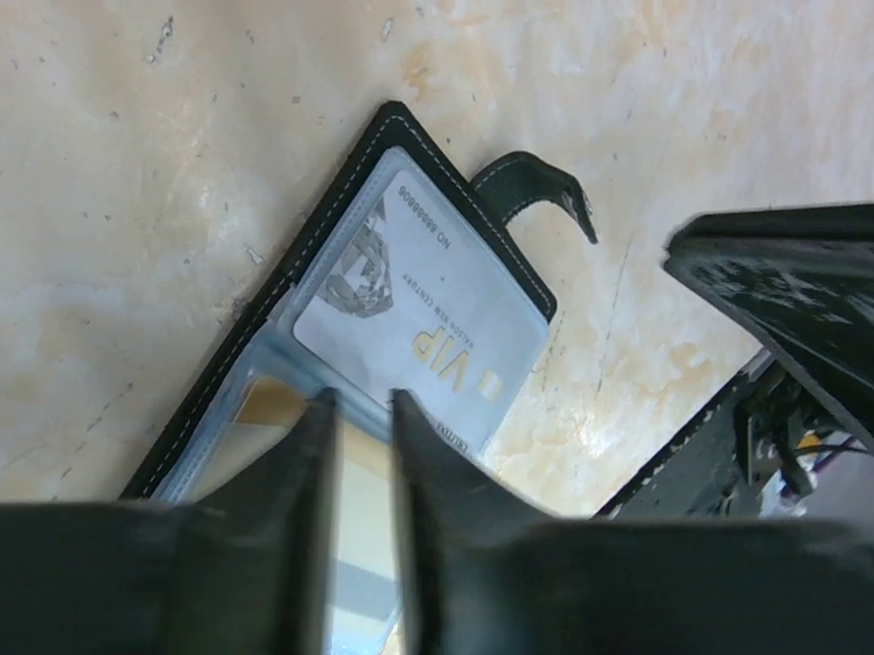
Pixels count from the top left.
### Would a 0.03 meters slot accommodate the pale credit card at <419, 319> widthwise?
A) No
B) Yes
A) No

